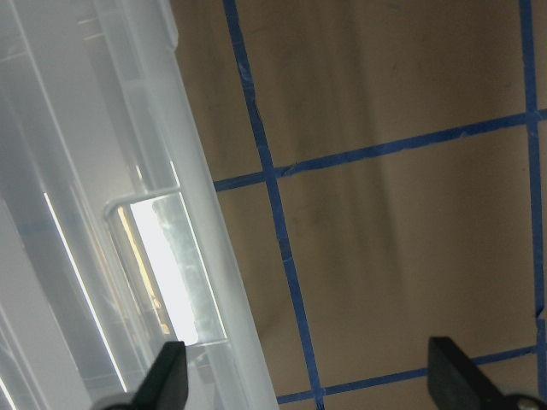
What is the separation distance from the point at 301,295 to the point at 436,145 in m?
0.19

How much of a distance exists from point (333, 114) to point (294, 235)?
116 millimetres

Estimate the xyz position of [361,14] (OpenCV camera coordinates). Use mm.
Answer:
(67, -154, 322)

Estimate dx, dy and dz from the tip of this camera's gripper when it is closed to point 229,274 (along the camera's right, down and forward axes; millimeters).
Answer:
(-40, -17, 76)

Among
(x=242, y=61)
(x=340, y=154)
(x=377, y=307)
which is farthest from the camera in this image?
(x=377, y=307)

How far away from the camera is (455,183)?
35.9 centimetres

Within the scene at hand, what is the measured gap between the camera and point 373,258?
37.7 centimetres

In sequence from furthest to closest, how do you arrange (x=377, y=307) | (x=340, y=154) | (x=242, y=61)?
1. (x=377, y=307)
2. (x=340, y=154)
3. (x=242, y=61)

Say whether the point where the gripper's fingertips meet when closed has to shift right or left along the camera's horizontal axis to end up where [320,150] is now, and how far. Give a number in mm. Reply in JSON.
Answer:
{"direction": "right", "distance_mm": 27}

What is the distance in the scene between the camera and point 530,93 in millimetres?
340

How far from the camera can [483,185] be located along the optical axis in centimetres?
36.1

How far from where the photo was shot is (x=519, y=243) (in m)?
0.38

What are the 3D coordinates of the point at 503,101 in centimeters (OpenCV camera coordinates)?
(19.5, -8.8, 34.2)

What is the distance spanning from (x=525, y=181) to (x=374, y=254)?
0.15m

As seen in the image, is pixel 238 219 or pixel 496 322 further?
pixel 496 322

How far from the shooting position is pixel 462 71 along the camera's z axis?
13.18 inches

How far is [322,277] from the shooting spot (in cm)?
38.1

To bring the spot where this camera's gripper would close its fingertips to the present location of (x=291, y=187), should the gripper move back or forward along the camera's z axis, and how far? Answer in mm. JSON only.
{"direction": "forward", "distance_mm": 198}

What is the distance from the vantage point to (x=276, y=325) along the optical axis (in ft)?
1.29

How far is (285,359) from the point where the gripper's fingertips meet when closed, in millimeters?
263

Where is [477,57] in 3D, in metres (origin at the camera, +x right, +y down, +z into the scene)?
(0.168, -0.122, 0.332)

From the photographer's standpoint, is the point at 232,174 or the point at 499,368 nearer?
the point at 232,174

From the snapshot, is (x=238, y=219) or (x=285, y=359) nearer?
(x=238, y=219)

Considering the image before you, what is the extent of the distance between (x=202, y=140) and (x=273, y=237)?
10.9cm

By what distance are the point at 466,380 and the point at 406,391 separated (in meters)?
0.34

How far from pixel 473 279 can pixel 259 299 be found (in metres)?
0.21

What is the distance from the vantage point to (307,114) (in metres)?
0.34
